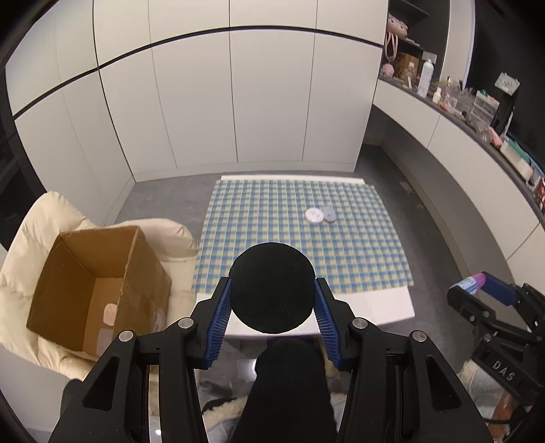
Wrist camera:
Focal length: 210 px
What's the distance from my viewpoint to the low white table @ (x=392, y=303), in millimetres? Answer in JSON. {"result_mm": 445}
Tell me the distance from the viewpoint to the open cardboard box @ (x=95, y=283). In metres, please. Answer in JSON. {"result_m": 0.473}
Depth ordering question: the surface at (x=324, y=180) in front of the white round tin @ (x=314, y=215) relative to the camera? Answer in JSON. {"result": false}
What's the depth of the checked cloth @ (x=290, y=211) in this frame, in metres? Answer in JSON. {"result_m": 0.629}
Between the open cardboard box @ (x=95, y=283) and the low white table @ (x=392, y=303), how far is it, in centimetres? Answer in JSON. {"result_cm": 86.0}
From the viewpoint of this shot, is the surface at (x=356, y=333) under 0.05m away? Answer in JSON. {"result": false}
